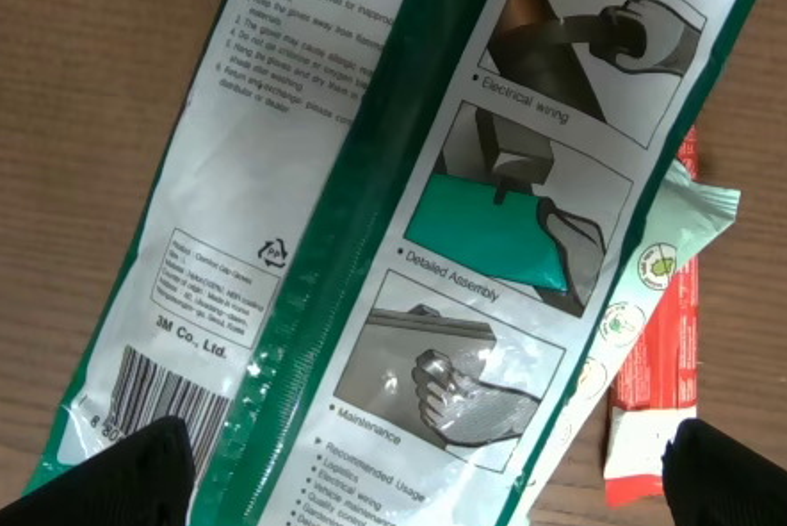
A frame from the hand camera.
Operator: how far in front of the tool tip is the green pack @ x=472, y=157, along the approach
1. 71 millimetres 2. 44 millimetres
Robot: 1
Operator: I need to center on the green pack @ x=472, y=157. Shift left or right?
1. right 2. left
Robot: 1
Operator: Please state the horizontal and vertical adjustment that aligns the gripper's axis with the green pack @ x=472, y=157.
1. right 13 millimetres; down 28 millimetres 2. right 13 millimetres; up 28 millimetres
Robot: 2
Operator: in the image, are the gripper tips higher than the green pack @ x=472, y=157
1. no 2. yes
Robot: 1
